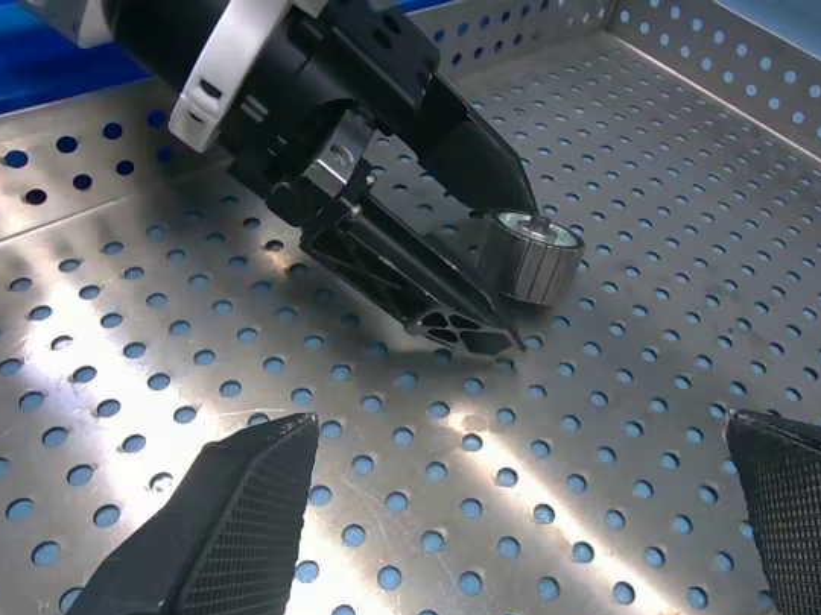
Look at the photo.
Can you estimate how wide the metal roller at pixel 531,257 actually is?
1) 34mm
2) 339mm
3) 158mm
4) 73mm
1

